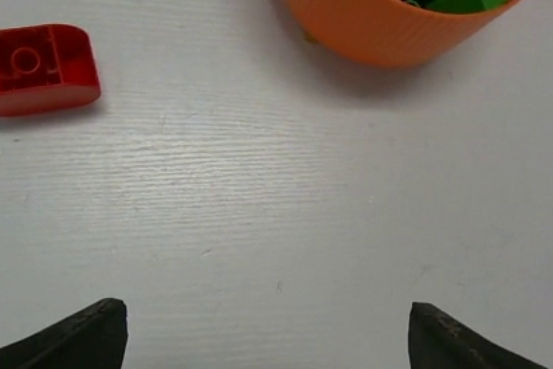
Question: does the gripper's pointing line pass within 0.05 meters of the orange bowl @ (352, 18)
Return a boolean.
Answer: True

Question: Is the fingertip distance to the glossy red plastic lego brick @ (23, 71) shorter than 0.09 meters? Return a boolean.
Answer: False

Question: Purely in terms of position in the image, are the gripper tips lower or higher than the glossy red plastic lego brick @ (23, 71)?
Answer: The gripper tips are lower in the image.

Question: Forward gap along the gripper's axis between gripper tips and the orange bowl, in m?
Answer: It's 0.183 meters.

